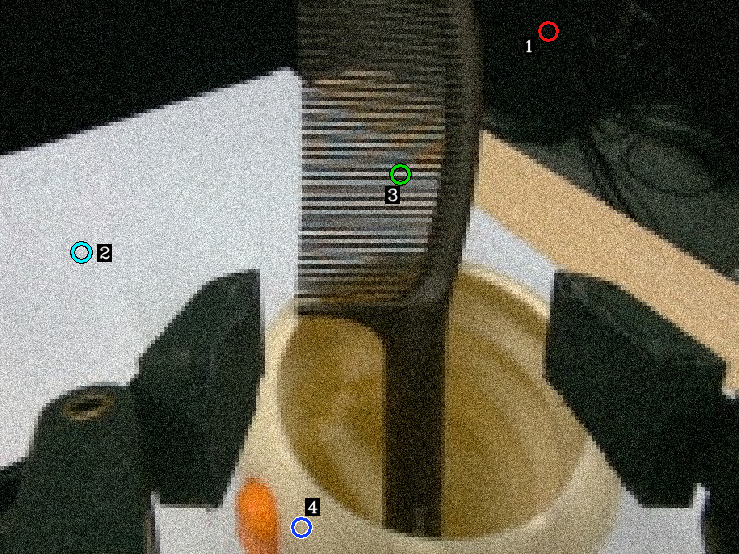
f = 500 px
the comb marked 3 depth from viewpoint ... 3.8in
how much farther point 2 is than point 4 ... 7.4in
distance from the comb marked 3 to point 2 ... 10.4in
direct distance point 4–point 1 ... 62.1in
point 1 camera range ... 55.1in
